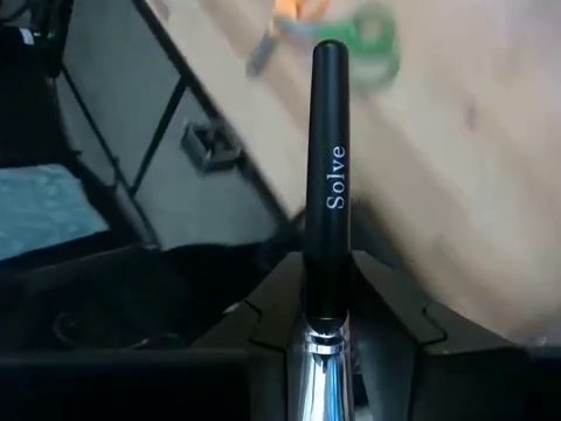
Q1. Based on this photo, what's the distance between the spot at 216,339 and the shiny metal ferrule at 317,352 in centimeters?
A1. Best guess: 4.1 cm.

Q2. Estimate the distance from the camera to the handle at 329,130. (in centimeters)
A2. 10.1 cm, roughly.

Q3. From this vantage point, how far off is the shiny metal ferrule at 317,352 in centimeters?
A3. Estimated at 9.5 cm.

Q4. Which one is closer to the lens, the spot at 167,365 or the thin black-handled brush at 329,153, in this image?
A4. the spot at 167,365

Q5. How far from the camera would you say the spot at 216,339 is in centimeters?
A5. Close to 6.2 cm.

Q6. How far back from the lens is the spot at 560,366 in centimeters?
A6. It's 3.4 cm away.

